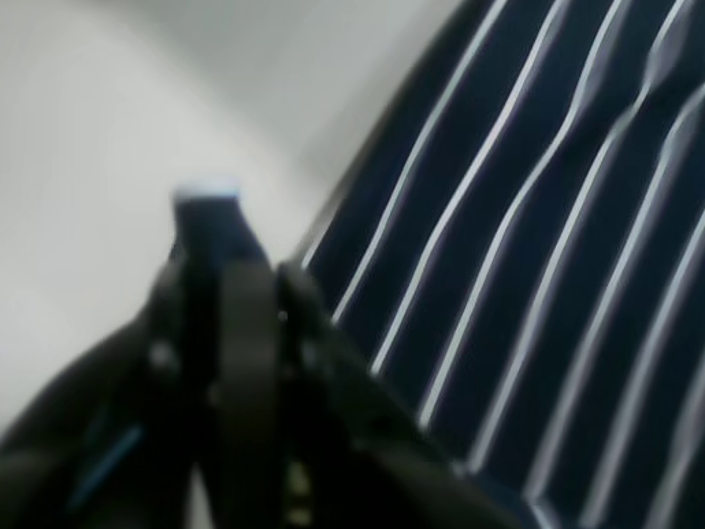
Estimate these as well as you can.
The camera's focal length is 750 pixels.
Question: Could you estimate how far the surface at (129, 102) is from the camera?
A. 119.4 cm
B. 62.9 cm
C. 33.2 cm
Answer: C. 33.2 cm

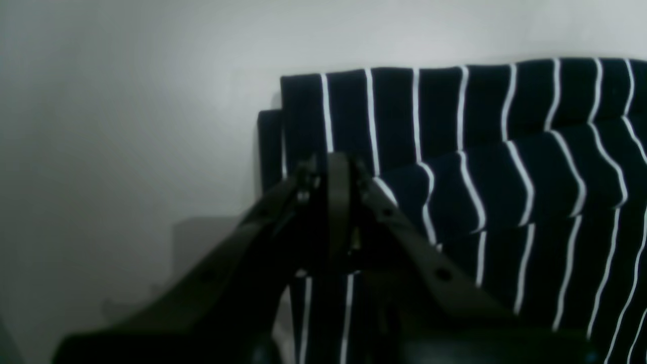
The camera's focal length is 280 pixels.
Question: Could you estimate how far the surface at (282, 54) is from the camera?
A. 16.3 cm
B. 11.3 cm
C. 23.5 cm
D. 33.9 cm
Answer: A. 16.3 cm

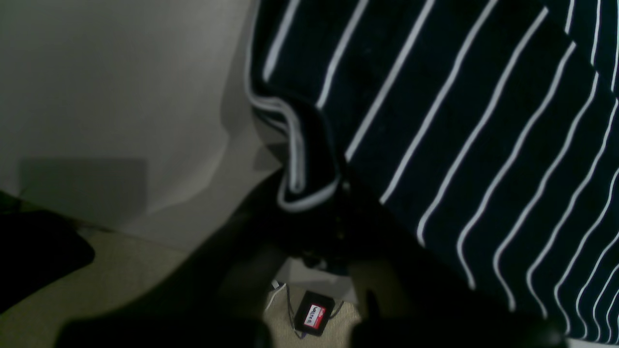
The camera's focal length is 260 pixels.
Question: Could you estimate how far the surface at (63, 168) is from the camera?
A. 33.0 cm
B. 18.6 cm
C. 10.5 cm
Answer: C. 10.5 cm

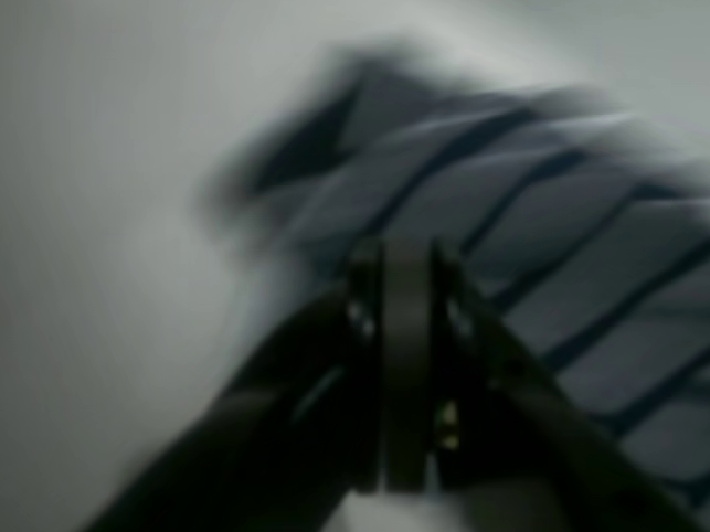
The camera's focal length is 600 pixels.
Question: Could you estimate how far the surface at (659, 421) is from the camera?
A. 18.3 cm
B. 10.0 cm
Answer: A. 18.3 cm

